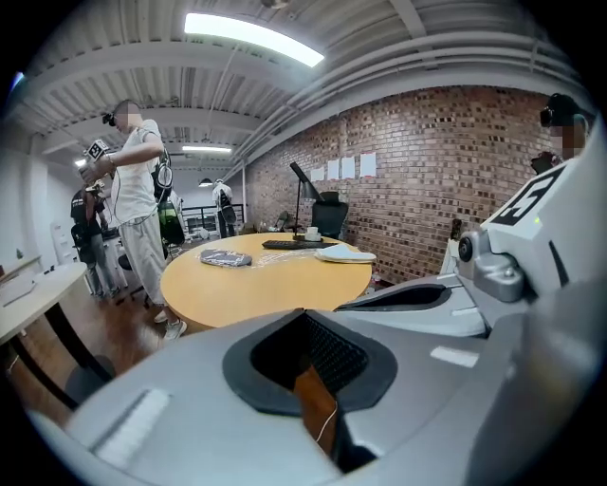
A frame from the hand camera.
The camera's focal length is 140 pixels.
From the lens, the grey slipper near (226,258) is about 0.57 m away.
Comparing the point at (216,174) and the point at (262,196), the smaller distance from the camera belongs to the point at (262,196).
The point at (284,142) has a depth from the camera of 2.81 m.
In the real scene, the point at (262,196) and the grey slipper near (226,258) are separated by 3.75 m, point to point.
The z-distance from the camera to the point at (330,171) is 2.06 m.
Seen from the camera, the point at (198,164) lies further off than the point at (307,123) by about 1.90 m.
